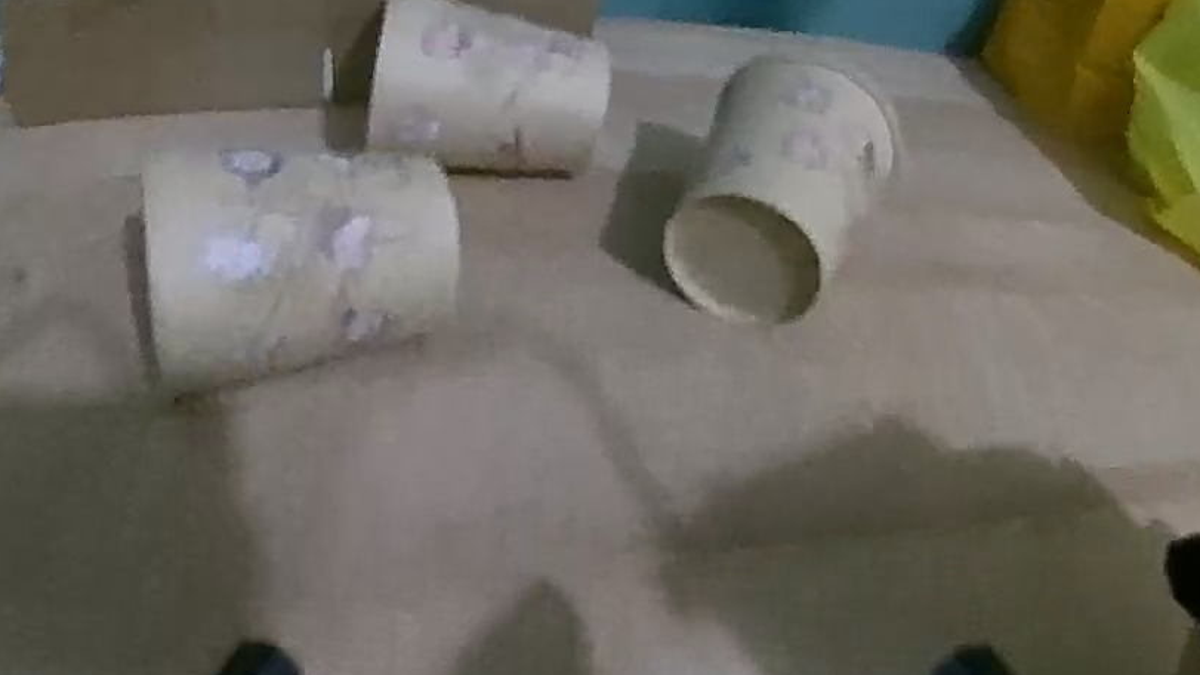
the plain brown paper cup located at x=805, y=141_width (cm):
5.1
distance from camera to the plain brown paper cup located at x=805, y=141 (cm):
27.5
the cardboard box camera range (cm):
31.4
